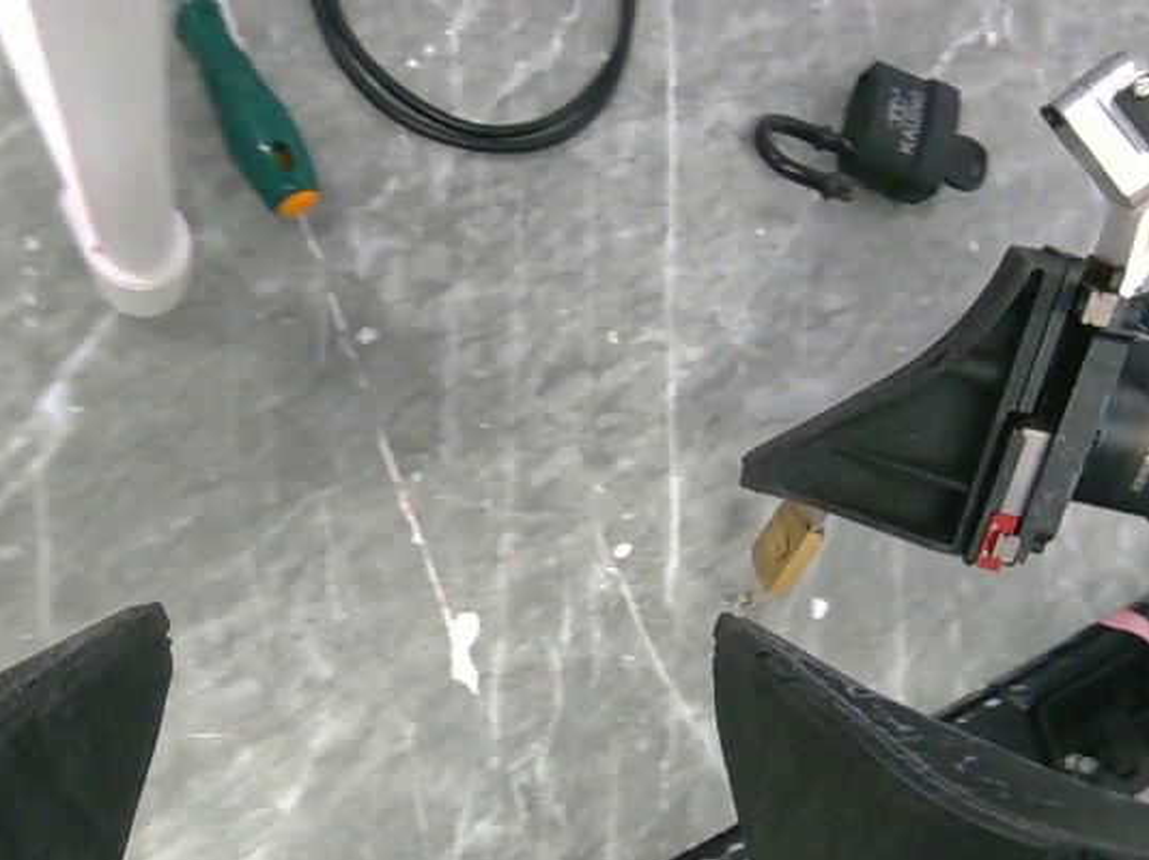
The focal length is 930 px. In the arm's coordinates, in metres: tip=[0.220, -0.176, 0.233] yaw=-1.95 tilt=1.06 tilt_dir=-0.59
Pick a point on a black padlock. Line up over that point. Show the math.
Black padlock: pixel (900, 149)
Spot straight below the gripper: (264, 637)
Error right in the image ~ 0.284 m
Error up in the image ~ 0.236 m
Image right, in the arm's axes = (cos(yaw), sin(yaw)) = (cos(-1.95), sin(-1.95)) = (-0.370, -0.929)
Image up, in the arm's axes = (-sin(yaw), cos(yaw)) = (0.929, -0.370)
Move = error right * image right + error up * image up = 0.284 * (-0.370, -0.929) + 0.236 * (0.929, -0.370) = (0.114, -0.351) m
New position = tip + move = (0.220, -0.176) + (0.114, -0.351) = (0.334, -0.527) m
Length of the move = sqrt(0.114**2 + (-0.351)**2) = 0.369 m
Lined up already (within 0.02 m)? 0.369 >= 0.02, so no
